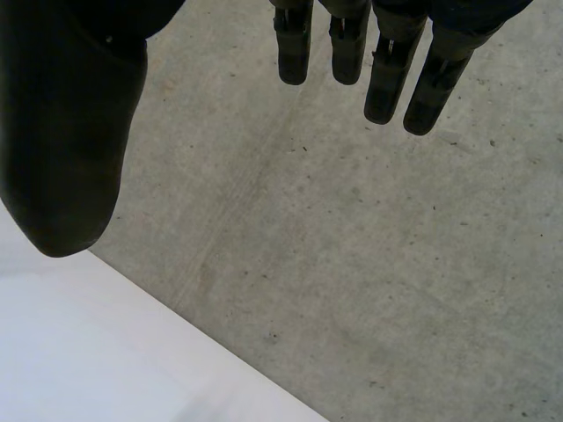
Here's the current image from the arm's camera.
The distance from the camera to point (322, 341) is 0.664 meters.
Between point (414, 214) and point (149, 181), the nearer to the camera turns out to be point (414, 214).
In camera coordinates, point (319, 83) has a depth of 0.680 meters.
